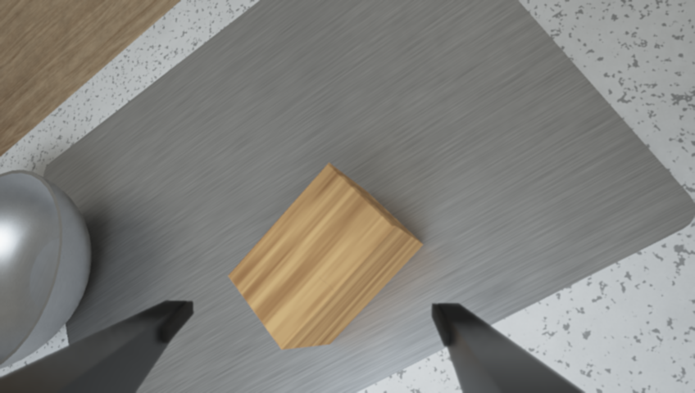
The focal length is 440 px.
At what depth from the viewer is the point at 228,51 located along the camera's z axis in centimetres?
38.6

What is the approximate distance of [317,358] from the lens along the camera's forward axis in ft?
0.931

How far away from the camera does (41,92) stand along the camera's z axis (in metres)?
1.982

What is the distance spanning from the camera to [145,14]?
1.831m

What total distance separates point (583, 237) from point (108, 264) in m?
0.362

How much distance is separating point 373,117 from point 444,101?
51mm

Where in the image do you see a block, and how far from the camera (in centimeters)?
(322,261), 23.1 centimeters

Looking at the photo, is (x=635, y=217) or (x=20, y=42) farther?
(x=20, y=42)

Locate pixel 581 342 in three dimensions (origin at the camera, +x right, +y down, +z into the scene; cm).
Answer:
(12.3, 7.7, 23.1)

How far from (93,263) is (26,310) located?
79 millimetres

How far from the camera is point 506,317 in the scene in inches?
9.73

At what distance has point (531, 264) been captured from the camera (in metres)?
0.249

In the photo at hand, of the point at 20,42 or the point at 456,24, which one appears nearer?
the point at 456,24

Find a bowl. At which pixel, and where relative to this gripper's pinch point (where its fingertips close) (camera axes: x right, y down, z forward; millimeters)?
(38,262), offset (-275, 28, 276)

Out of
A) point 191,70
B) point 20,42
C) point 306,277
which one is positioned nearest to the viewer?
point 306,277

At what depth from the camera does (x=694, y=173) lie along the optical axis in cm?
23.1

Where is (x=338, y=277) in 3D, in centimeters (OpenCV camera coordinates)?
(-0.4, 4.2, 22.5)

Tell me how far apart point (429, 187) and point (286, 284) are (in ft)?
0.366

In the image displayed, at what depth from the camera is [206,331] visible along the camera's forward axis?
322mm
